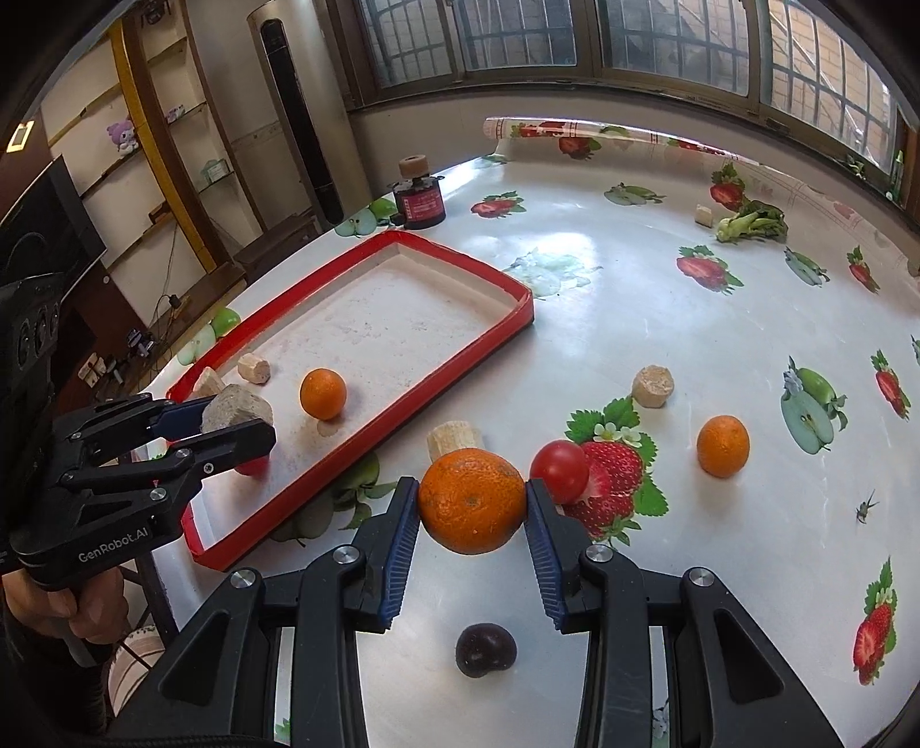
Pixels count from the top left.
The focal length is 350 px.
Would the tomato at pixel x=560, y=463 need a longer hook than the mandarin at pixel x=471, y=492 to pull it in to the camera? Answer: Yes
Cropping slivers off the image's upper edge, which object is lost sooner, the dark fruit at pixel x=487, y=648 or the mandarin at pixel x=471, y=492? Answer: The mandarin
